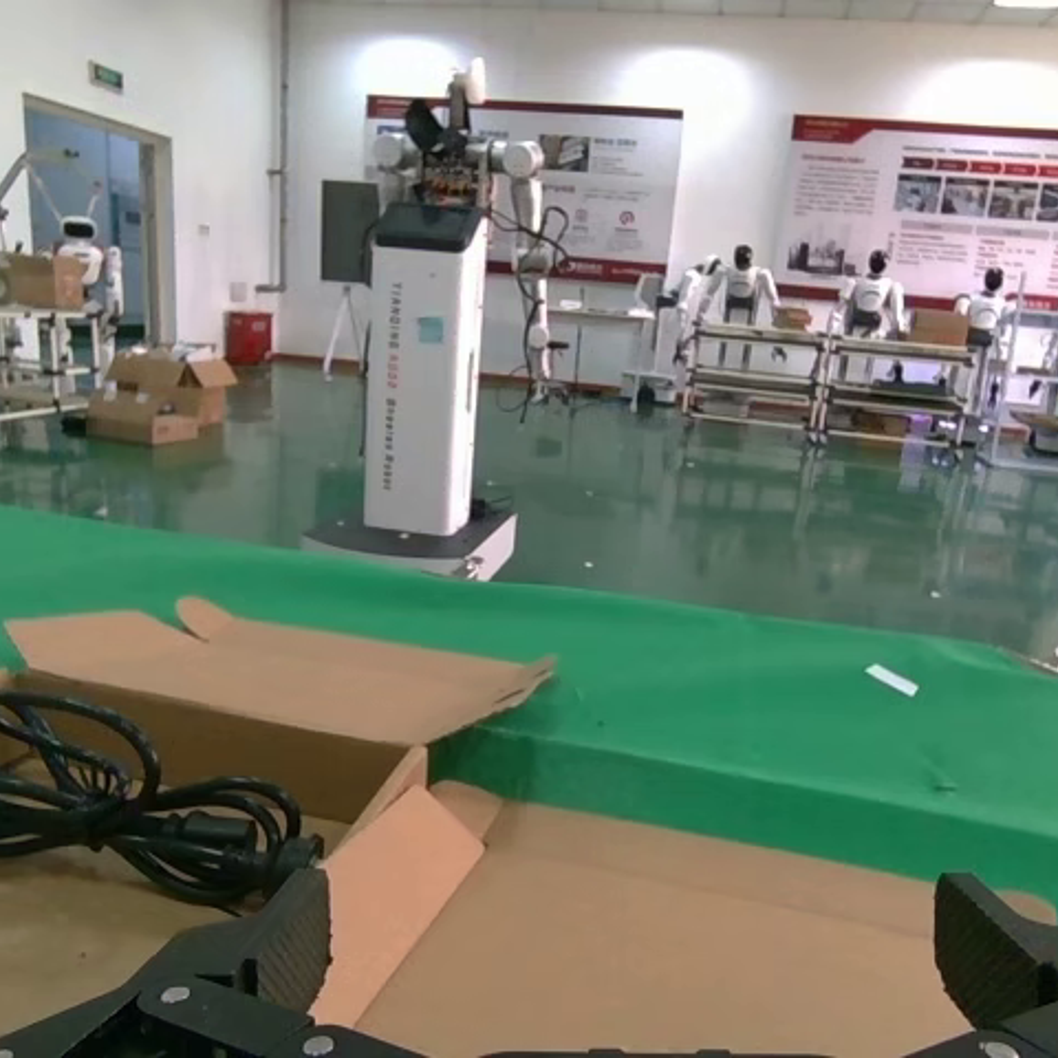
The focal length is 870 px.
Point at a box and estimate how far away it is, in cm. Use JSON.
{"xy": [931, 325], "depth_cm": 580.0}
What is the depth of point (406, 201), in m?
2.535
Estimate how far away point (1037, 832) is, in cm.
46.9
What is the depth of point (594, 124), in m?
6.205
